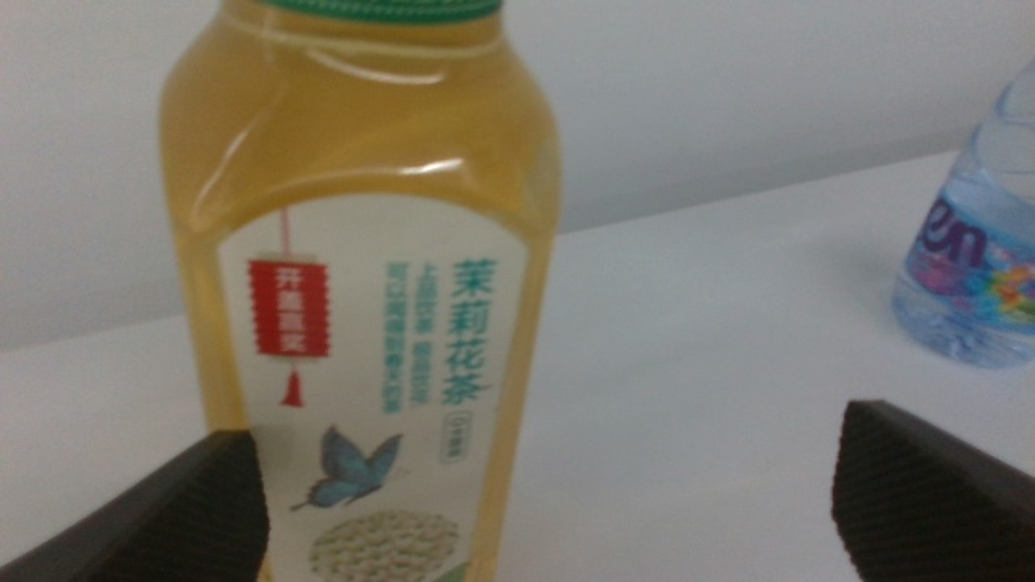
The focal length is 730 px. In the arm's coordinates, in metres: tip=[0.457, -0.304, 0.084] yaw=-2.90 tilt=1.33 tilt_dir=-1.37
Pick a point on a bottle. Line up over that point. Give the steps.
Bottle: pixel (364, 324)
Where the gripper would land: below the picture
Offset right in the picture ≈ -0.031 m
Offset up in the picture ≈ 0.009 m
Picture right, in the arm's axes = (cos(yaw), sin(yaw)) = (cos(-2.90), sin(-2.90)) = (-0.971, -0.239)
Picture up, in the arm's axes = (-sin(yaw), cos(yaw)) = (0.239, -0.971)
Move = offset right × picture right + offset up × picture up = -0.031 × (-0.971, -0.239) + 0.009 × (0.239, -0.971) = (0.032, -0.001) m
Target = tip + move = (0.457, -0.304) + (0.032, -0.001) = (0.489, -0.305) m
Length of the move = √(0.032² + (-0.001)²) = 0.032 m
Lined up already (within 0.02 m)? 0.032 ≥ 0.02, so no
